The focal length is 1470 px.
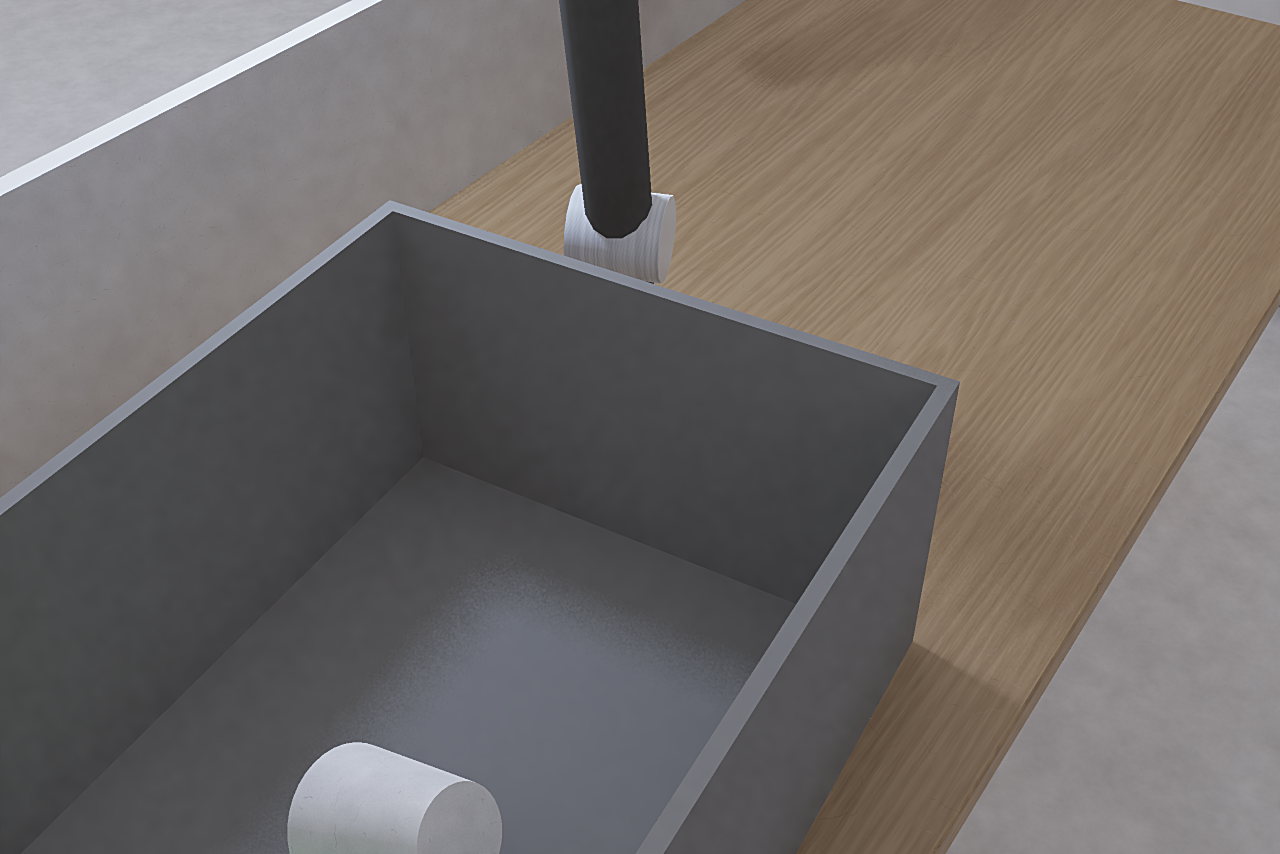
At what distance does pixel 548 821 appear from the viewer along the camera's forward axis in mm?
864

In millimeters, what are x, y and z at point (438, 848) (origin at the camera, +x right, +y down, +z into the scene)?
(-103, 215, 750)

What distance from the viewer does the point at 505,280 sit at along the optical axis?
0.957 meters

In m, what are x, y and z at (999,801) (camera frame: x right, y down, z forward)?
(0.447, 0.466, 1.828)

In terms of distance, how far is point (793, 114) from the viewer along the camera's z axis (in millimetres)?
1532

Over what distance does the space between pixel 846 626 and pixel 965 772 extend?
18.5 cm

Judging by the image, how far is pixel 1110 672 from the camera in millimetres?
1987

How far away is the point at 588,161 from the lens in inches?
40.94

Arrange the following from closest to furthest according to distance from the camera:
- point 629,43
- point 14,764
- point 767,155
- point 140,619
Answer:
point 14,764 → point 140,619 → point 629,43 → point 767,155

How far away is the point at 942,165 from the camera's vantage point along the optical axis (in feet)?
4.765

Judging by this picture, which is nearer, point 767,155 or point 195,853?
point 195,853

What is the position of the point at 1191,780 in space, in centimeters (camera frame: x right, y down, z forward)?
(69.6, 44.6, 185.3)

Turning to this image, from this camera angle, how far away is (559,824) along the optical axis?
2.831ft

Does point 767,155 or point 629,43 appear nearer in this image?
point 629,43

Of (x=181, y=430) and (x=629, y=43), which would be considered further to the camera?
(x=629, y=43)

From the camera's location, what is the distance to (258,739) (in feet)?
2.984

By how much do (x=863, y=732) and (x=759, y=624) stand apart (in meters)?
0.106

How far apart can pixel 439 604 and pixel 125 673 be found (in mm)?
210

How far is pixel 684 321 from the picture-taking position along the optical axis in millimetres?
900

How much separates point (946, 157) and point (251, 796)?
0.935m

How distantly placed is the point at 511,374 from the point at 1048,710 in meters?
1.194

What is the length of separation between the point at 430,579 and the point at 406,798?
273 mm

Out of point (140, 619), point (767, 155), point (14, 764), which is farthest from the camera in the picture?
point (767, 155)
